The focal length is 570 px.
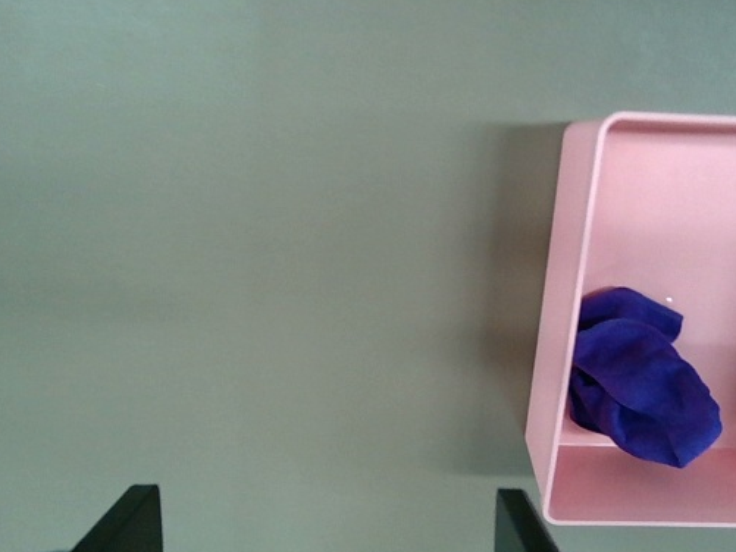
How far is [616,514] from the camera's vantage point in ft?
1.491

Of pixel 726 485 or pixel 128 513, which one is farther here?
pixel 726 485

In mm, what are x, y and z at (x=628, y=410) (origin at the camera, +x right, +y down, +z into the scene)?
(228, 118, 491)

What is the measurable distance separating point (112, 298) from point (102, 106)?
16.3 cm

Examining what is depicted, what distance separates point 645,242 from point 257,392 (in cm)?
36.9

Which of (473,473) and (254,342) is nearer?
(254,342)

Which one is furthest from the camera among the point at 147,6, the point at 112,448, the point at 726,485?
the point at 112,448

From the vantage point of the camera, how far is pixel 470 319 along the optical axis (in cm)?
50.5

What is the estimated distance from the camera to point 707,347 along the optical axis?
0.511 metres

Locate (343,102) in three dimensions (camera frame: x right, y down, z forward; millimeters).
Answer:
(-20, -137, 452)

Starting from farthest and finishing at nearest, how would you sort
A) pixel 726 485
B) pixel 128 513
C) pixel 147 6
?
pixel 726 485, pixel 147 6, pixel 128 513

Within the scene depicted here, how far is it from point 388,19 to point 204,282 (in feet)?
0.860

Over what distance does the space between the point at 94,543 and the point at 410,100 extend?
397 mm

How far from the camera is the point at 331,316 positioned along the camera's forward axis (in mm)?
505

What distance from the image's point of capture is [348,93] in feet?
1.476

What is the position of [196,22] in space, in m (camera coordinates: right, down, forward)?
(-0.130, -0.192, 0.436)

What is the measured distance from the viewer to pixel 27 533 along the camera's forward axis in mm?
579

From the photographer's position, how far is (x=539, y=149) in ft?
1.514

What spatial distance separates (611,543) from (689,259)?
1.017 ft

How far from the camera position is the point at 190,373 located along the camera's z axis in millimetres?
523

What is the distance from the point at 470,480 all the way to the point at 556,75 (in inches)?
14.92

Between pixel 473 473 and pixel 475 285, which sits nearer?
pixel 475 285

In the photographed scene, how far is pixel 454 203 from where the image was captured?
0.475 meters
